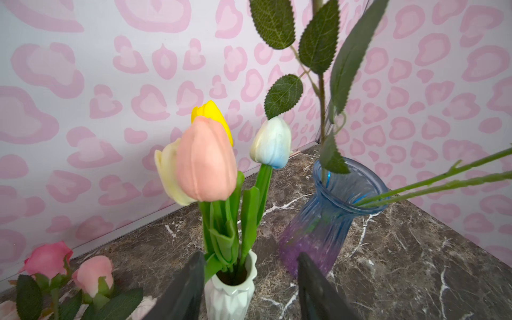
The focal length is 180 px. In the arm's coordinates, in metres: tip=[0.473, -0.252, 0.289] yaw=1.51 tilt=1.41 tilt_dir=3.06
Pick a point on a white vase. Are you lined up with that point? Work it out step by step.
White vase: pixel (230, 294)
Spot straight below the gripper: below the image
Gap right in the image ≈ -0.007 m
Gap up in the image ≈ 0.019 m
Image right, in the arm's axes = (cos(yaw), sin(yaw)) = (cos(1.51), sin(1.51)) = (0.061, 0.998)
Image up, in the arm's axes = (-sin(yaw), cos(yaw)) = (-0.998, 0.061)
Move = gap right × image right + gap up × image up = -0.007 × (0.061, 0.998) + 0.019 × (-0.998, 0.061) = (-0.019, -0.006) m
New position = tip + move = (0.473, -0.252) + (-0.019, -0.006) = (0.454, -0.258) m
Length of the move = √((-0.019)² + (-0.006)²) = 0.01992 m
Lined up (within 0.02 m)? 0.01992 < 0.02, so yes
